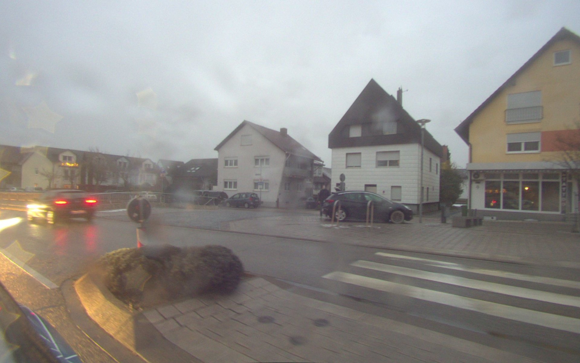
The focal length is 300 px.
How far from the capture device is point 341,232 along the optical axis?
33.4 ft

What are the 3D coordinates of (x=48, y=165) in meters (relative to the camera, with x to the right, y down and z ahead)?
(-45.56, -2.80, 57.97)

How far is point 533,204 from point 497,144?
464 cm

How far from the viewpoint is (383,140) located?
93.4 ft

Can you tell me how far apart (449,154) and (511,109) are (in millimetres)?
29518

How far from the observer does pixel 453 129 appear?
23581 mm

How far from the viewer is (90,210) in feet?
41.3

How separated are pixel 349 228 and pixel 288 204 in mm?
25766

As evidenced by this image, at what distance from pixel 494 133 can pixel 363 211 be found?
15516 mm

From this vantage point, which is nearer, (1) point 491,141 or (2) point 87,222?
(2) point 87,222

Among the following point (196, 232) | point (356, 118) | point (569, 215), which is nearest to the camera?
point (196, 232)

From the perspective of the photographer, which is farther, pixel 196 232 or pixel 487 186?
pixel 487 186

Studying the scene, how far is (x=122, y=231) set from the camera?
1091cm

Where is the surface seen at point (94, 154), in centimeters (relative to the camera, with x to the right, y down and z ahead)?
(-3661, -494, 5785)

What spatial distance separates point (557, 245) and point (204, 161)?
59072 mm

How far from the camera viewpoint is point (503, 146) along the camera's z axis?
22066 mm

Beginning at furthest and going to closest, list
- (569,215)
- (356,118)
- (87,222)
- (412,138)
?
(356,118), (412,138), (569,215), (87,222)

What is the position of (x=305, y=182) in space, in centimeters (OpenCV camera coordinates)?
(273, 22, 4083)

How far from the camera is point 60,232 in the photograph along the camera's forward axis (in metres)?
10.8

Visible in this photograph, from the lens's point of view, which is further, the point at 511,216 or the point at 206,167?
the point at 206,167

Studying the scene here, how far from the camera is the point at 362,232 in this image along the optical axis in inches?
406

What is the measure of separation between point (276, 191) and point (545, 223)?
23.2m

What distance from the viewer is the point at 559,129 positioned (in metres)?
20.3
